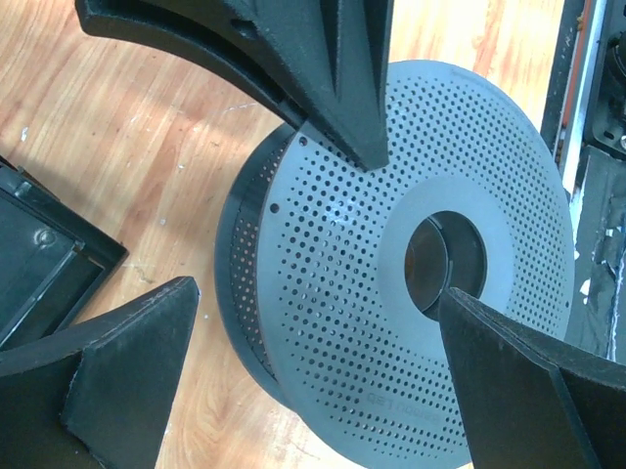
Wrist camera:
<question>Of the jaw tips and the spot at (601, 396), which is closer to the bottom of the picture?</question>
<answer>The spot at (601, 396)</answer>
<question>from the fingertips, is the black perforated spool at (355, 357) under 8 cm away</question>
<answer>Yes</answer>
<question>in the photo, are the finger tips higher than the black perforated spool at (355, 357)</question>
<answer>Yes</answer>
